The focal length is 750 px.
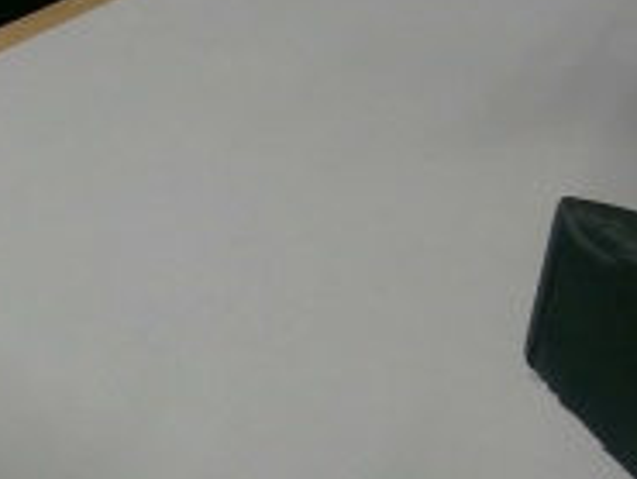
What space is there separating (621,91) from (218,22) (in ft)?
0.846

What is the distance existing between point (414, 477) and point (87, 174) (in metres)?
0.220

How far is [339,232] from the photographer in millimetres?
308

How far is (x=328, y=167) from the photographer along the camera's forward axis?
35.2 centimetres

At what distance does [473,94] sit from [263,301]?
0.197 m

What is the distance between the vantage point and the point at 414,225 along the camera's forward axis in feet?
1.019

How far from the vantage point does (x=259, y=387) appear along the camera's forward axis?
236 mm

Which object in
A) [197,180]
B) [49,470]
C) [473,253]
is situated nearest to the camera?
[49,470]

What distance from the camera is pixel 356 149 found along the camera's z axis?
0.364 m

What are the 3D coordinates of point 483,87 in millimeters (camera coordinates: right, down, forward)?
(83, -79, 417)

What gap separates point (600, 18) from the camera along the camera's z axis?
0.492m

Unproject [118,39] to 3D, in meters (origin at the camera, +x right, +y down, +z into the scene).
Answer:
(-0.138, -0.139, 0.505)

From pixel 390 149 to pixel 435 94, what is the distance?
0.064 m

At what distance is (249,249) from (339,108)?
0.435ft

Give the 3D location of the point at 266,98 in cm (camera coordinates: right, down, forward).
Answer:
(-3.0, -7.8, 41.7)

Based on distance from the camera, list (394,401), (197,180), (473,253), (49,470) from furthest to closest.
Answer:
(197,180)
(473,253)
(394,401)
(49,470)

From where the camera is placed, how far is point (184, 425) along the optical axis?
0.222m

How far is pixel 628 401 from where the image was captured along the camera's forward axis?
8.8cm

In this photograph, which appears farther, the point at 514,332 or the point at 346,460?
the point at 514,332

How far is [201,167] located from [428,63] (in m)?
0.160

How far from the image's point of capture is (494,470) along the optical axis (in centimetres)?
21.3

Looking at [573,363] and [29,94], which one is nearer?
[573,363]
